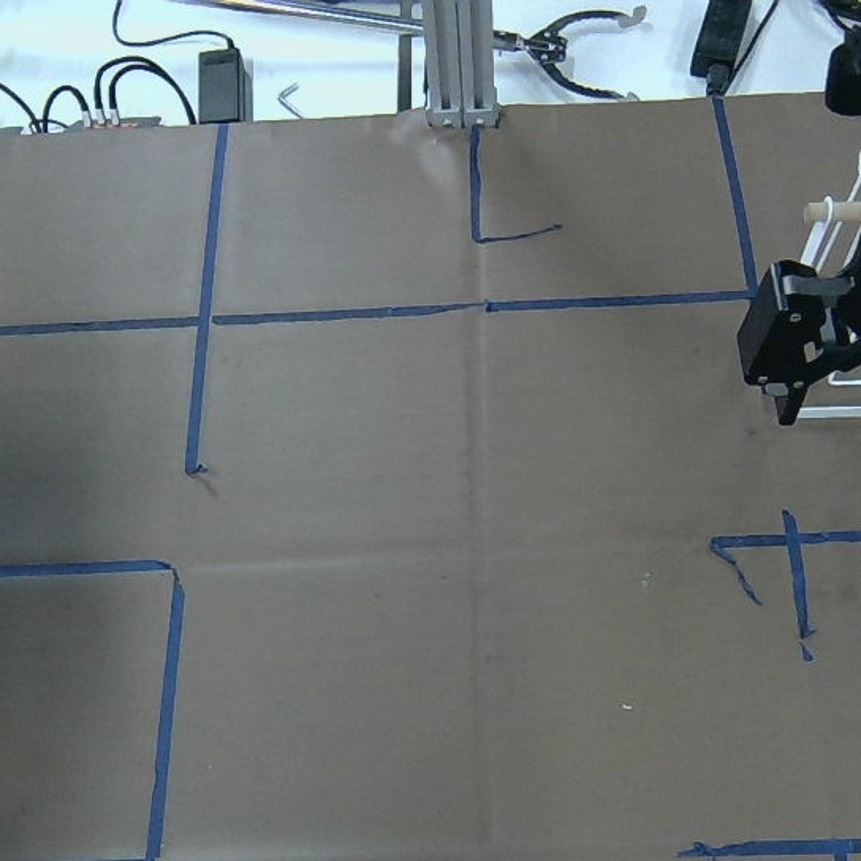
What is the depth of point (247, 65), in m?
1.23
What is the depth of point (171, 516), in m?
0.91
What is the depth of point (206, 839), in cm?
80.1
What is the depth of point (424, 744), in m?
0.82
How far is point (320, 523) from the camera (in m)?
0.90
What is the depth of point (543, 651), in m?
0.85
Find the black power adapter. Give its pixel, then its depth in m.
(223, 76), 1.217 m
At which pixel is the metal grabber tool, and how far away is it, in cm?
(548, 45), 120.6 cm
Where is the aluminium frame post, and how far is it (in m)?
(461, 92), 1.032 m
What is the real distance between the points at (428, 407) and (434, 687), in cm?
25.1
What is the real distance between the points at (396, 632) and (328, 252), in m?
0.39
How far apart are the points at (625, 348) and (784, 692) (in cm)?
32.5
